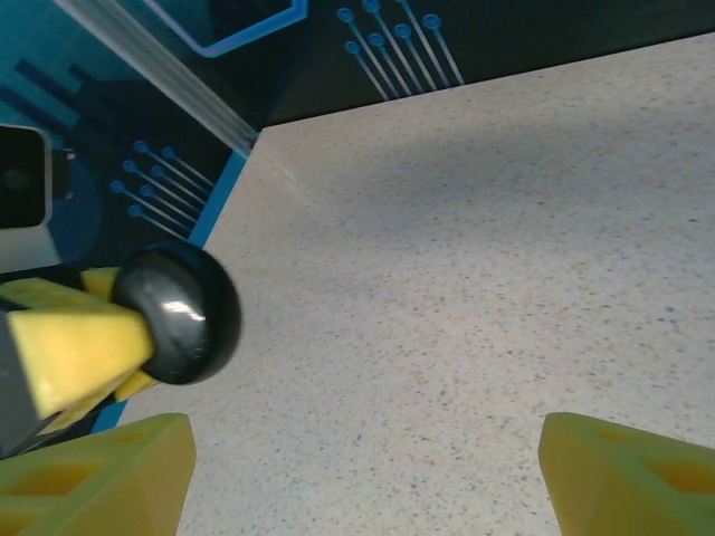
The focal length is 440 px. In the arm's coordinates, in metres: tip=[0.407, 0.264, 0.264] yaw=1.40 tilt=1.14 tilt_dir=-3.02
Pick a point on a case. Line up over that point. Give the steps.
Case: at (180, 314)
Where the gripper would land: (584, 519)
Gap right in the image ≈ -0.060 m
Gap up in the image ≈ 0.041 m
Image right, in the arm's axes = (cos(yaw), sin(yaw)) = (cos(1.40), sin(1.40)) = (0.170, 0.985)
Image up, in the arm's axes = (-sin(yaw), cos(yaw)) = (-0.985, 0.170)
Move = gap right × image right + gap up × image up = -0.060 × (0.170, 0.985) + 0.041 × (-0.985, 0.170) = (-0.051, -0.052) m
Target = tip + move = (0.407, 0.264) + (-0.051, -0.052) = (0.356, 0.212) m
Distance to move = √((-0.051)² + (-0.052)²) = 0.073 m
Lined up before moving (within 0.02 m)? 0.073 ≥ 0.02, so no
